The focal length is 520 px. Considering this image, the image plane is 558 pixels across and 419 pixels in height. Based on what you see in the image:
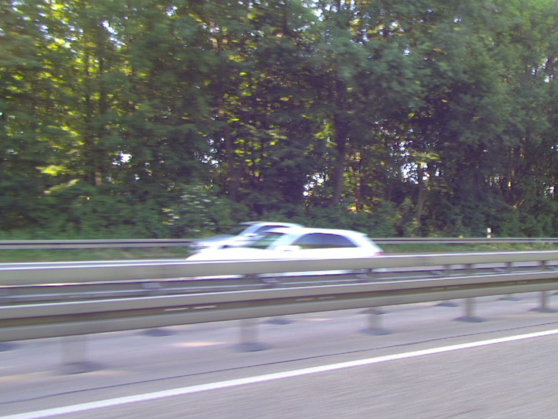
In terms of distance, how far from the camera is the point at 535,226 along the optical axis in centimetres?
3878

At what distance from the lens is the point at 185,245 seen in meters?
21.0

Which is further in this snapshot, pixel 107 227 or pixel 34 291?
pixel 107 227

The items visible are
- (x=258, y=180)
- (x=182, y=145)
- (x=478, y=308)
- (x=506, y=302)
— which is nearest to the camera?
(x=478, y=308)

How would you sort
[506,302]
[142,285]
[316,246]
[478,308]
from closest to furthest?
[142,285] → [478,308] → [506,302] → [316,246]

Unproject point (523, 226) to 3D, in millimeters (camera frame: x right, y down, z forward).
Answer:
(18404, 1245, 38765)

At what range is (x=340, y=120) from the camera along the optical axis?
2995 cm

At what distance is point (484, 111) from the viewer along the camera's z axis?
2675 cm

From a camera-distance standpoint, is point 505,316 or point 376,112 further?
point 376,112

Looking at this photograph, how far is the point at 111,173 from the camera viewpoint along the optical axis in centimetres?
2442

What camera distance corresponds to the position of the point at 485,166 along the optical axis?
3263cm

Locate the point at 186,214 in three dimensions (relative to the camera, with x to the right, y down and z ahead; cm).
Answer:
(-430, 21, 2405)

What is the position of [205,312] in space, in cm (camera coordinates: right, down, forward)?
(-81, 108, 564)

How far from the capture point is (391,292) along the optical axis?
7.09 m

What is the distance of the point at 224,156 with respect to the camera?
29384 millimetres

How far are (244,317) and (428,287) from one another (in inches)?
114

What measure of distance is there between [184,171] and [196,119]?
94.9 inches

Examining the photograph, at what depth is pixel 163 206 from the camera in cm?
2465

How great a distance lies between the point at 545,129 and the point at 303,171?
1621 centimetres

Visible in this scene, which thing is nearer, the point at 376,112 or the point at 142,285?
the point at 142,285

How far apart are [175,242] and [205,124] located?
5931mm

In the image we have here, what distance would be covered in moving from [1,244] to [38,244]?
1168 mm

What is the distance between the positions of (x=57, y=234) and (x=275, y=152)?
35.4 feet
